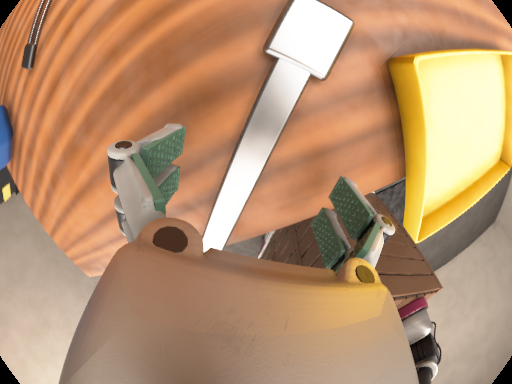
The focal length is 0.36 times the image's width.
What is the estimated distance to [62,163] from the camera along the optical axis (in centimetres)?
14.9

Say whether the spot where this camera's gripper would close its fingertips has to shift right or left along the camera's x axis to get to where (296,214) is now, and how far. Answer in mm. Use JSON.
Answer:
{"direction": "right", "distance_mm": 39}

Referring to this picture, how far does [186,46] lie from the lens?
9.8cm

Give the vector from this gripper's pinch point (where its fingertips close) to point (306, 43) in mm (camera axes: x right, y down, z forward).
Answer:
(32, -90, -40)

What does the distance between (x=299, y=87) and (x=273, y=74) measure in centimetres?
2.0

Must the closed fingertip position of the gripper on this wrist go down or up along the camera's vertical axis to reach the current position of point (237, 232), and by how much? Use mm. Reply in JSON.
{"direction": "down", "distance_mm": 51}

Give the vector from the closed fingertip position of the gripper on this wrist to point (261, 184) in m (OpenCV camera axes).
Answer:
(0.004, 0.001, 0.031)

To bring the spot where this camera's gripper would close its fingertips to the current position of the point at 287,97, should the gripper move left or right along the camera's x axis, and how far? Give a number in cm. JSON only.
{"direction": "right", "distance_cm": 2.1}

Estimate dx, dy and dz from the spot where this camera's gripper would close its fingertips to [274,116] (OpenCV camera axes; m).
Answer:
(0.012, -0.046, -0.008)

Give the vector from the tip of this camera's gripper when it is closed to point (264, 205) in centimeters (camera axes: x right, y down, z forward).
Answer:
(0.7, 2.0, 4.3)

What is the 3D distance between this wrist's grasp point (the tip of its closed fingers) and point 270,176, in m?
0.029

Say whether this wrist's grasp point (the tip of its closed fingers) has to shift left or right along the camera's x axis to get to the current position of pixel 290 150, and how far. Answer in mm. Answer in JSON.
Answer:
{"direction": "right", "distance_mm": 27}

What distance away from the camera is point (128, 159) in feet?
0.192

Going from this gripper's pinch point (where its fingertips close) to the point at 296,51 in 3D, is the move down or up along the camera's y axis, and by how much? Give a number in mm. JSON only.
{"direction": "up", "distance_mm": 85}

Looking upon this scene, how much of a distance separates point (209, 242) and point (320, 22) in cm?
22.3

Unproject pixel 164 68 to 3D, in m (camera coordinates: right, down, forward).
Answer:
(-0.071, -0.095, 0.106)

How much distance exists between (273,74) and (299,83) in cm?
1.9

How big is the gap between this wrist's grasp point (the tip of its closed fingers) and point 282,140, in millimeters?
39

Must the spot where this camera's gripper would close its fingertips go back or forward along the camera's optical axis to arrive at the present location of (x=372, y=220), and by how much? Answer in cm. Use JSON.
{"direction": "back", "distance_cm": 4.1}

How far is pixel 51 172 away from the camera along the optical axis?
6.16 inches
